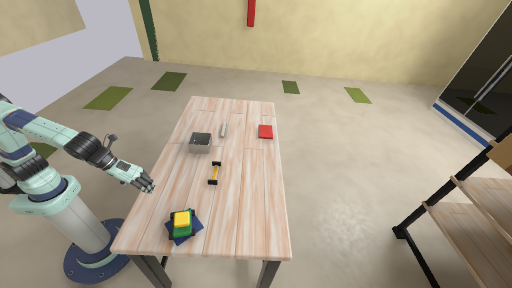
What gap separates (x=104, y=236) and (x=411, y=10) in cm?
582.9

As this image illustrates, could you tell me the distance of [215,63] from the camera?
4608mm

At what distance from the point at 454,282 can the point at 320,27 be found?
14.191 feet

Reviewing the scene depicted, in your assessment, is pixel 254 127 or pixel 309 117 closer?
pixel 254 127

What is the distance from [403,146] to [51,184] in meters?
3.77

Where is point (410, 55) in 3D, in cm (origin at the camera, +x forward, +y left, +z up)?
(445.6, -344.8, 197.5)

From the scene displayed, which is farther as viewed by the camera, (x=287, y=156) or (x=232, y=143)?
(x=287, y=156)

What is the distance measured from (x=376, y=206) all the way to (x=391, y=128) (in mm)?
1790

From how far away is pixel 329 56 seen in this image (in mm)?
4485

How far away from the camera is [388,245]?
1811mm

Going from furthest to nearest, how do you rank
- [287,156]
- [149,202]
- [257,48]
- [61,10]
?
[61,10], [257,48], [287,156], [149,202]

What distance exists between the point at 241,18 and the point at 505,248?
4646 mm

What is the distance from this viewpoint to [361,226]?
1.93 metres

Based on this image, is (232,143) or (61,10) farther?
(61,10)

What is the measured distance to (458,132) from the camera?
339.3cm

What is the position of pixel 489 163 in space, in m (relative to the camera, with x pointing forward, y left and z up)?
(2.840, -3.320, -0.277)

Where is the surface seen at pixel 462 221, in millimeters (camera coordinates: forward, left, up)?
(1510, -1561, -586)

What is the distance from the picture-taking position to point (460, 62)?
4.55 metres

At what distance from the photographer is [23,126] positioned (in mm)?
635

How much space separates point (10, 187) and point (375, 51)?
564.0 centimetres

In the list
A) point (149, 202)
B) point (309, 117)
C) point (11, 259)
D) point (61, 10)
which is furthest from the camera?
point (61, 10)

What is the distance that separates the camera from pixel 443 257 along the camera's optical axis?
177.3cm

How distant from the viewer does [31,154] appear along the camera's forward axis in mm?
893
